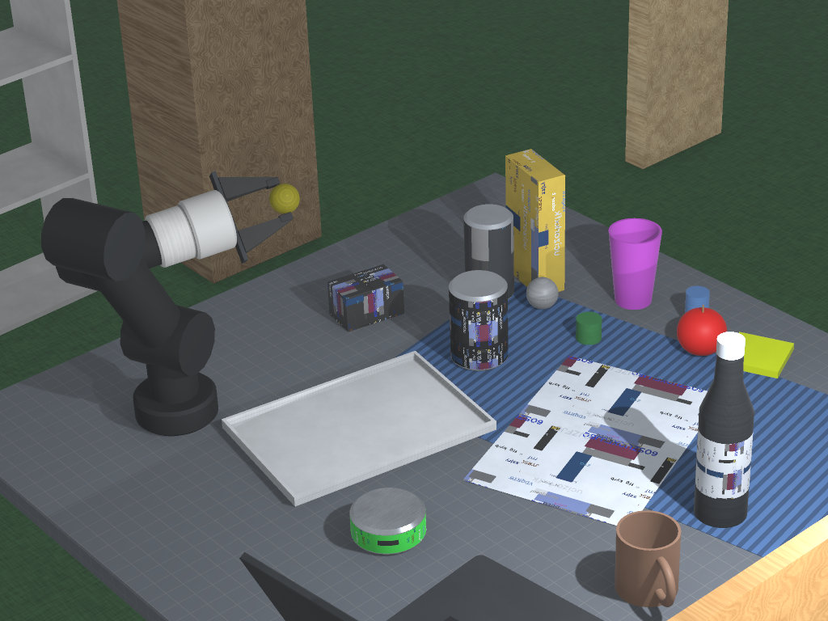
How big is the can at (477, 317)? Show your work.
True span ≈ 12.7 cm
Edges: (477, 270), (479, 370)
Span in the image = √((479 - 477)² + (370 - 270)²) = 100 px
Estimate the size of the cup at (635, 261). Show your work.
True span ≈ 12.0 cm
Edges: (635, 218), (635, 309)
Span in the image = 309 - 218 = 91 px
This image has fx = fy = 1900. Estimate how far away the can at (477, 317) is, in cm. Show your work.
Depth = focal length × true span / span in the image = 1900 × 12.7 / 100 = 241.3 cm
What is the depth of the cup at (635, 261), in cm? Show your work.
Depth = focal length × true span / span in the image = 1900 × 12.0 / 91 = 250.5 cm
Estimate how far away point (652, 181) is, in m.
4.391
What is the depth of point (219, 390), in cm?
239.7
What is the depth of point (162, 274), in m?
4.104
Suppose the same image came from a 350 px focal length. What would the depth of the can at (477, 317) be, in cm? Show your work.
Depth = focal length × true span / span in the image = 350 × 12.7 / 100 = 44.5 cm
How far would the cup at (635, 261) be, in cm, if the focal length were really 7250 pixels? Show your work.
Depth = focal length × true span / span in the image = 7250 × 12.0 / 91 = 956.0 cm
